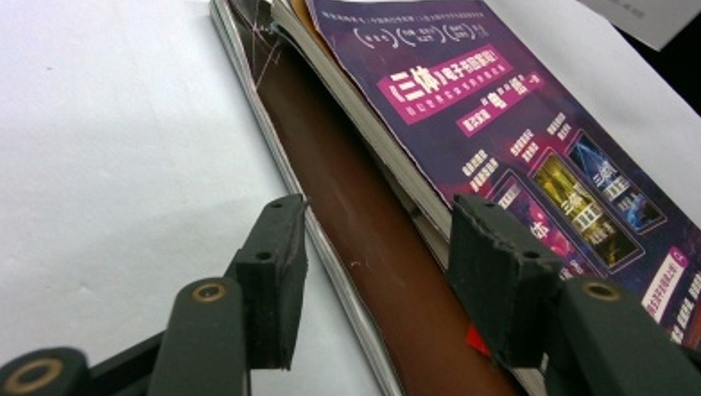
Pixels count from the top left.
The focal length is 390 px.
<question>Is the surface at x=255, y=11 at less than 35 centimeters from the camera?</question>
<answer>yep</answer>
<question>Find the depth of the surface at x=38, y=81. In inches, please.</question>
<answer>5.2</answer>
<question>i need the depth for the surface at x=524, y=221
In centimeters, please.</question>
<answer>17.1</answer>
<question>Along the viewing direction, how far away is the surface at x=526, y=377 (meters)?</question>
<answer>0.138</answer>
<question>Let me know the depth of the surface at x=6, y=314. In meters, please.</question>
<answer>0.096</answer>
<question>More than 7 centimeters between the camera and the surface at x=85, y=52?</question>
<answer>yep</answer>
